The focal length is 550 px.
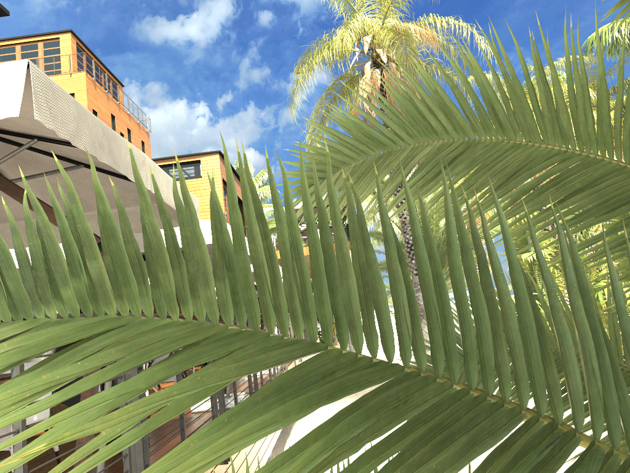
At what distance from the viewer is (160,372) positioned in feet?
1.76

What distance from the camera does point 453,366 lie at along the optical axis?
0.58 m

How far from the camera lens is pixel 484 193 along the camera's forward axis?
1.37 m

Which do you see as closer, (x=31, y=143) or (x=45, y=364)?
(x=45, y=364)

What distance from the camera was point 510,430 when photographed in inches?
19.6

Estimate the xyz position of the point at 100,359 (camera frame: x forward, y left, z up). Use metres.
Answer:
(0.56, 0.22, -0.14)

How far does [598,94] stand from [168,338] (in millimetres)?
1111

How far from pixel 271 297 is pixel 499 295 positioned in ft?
0.87

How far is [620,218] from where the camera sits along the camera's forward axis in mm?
7055

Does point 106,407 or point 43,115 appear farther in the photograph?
point 43,115

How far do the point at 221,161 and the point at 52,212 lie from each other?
17.2m

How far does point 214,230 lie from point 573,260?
0.47m

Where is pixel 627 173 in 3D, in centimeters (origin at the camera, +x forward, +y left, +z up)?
(115, -66, 11)

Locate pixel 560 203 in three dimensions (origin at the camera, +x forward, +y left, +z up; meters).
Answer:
(1.22, -0.55, 0.05)

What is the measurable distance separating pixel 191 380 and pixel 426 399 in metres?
0.23

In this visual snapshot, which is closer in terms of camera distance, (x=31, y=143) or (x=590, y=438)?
(x=590, y=438)

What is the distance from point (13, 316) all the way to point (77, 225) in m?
0.15

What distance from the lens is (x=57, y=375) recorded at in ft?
1.73

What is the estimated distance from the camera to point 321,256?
2.19 ft

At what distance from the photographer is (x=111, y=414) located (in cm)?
42

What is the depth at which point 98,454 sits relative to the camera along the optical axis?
0.47m

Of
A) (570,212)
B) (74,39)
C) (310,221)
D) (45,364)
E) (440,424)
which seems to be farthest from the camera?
(74,39)

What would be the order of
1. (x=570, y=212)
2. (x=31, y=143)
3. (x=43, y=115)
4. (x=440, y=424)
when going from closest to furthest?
(x=440, y=424) → (x=570, y=212) → (x=43, y=115) → (x=31, y=143)
